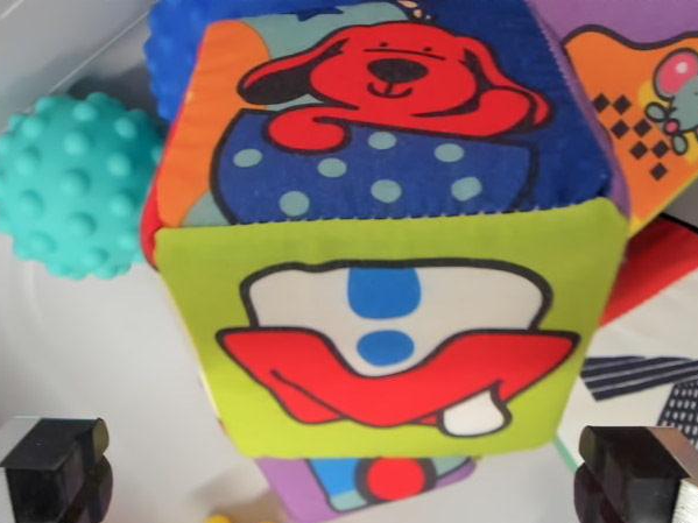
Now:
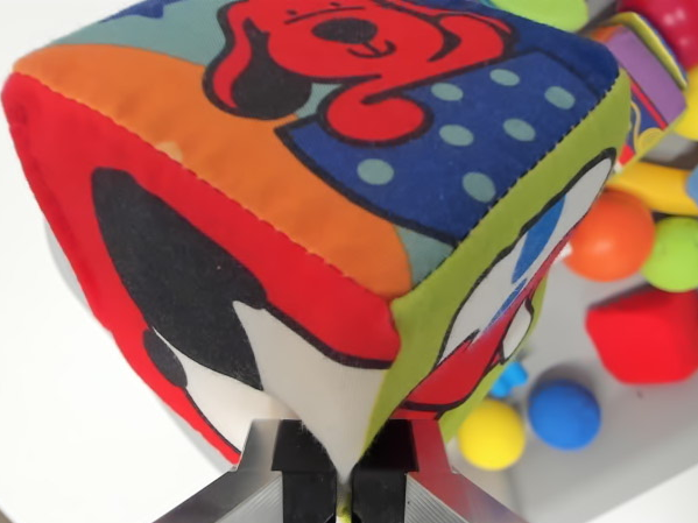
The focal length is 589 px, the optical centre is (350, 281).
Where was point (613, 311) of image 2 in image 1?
out of view
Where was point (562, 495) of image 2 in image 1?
out of view
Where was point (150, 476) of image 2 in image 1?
out of view
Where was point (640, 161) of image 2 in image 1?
out of view
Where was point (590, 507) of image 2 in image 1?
out of view
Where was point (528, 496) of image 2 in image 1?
out of view
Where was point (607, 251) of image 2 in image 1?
out of view
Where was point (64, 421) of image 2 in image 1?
out of view
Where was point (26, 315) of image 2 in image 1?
out of view
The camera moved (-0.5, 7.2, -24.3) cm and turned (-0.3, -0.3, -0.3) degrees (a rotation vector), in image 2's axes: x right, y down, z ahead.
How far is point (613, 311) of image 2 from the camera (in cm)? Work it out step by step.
Same point in image 1: out of view, so can't triangulate
Estimated depth ≈ 51.5 cm
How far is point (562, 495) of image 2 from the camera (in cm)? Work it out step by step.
Same point in image 1: out of view, so can't triangulate
Estimated depth ≈ 58.9 cm
